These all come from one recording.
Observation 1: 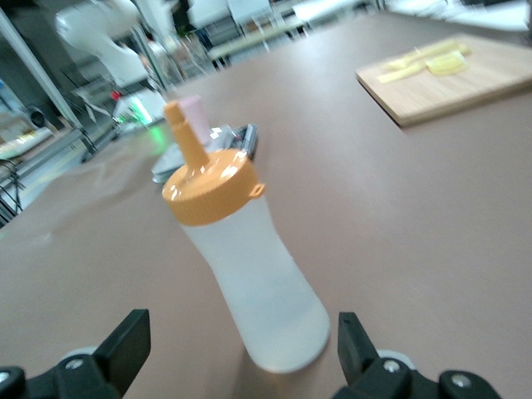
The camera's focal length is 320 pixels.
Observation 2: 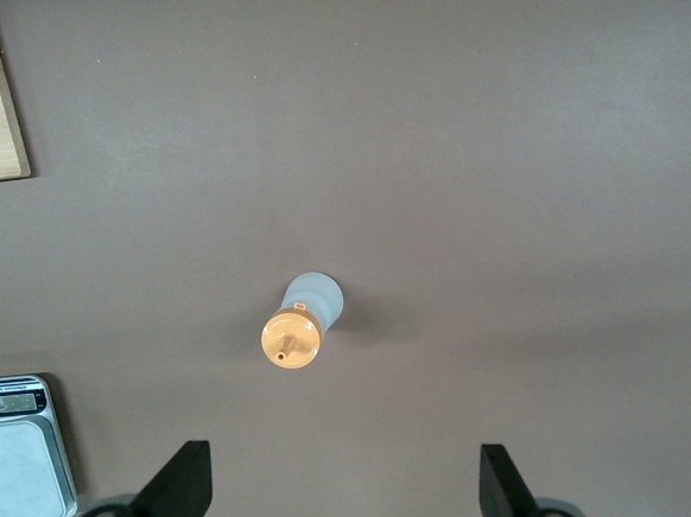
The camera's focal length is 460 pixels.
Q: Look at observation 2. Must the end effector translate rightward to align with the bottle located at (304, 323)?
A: No.
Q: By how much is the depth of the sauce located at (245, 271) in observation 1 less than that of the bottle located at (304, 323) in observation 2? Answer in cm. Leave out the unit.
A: 20.9
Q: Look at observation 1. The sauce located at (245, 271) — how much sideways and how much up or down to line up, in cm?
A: 0.2 to the left, 1.4 up
